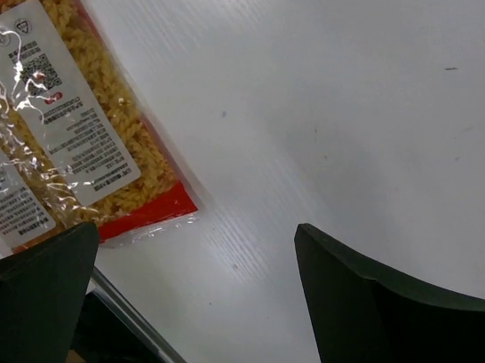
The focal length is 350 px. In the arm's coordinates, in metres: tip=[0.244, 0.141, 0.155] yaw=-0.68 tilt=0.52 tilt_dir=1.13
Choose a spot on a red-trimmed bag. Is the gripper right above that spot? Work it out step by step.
Red-trimmed bag: at (29, 116)
Spot straight below the gripper: (226, 146)
Error right in the picture ≈ -0.131 m
Error up in the picture ≈ 0.029 m
Picture right, in the arm's axes = (cos(yaw), sin(yaw)) = (cos(-0.68), sin(-0.68)) = (0.778, -0.629)
Picture up, in the arm's axes = (-sin(yaw), cos(yaw)) = (0.629, 0.778)
Move = error right * picture right + error up * picture up = -0.131 * (0.778, -0.629) + 0.029 * (0.629, 0.778) = (-0.084, 0.105) m
Target = tip + move = (0.244, 0.141) + (-0.084, 0.105) = (0.160, 0.246) m
Distance to move = sqrt((-0.084)^2 + 0.105^2) = 0.134 m
Lined up (within 0.02 m)? 0.134 >= 0.02, so no
